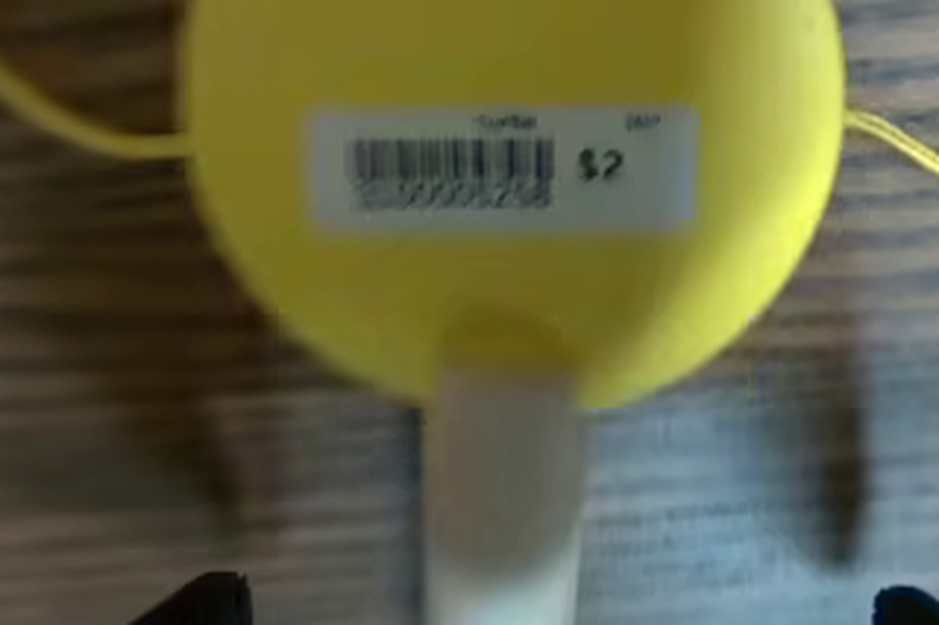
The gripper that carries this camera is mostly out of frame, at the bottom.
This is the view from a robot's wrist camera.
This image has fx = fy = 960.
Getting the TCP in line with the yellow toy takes 0.00 metres to the left and 0.05 metres up.
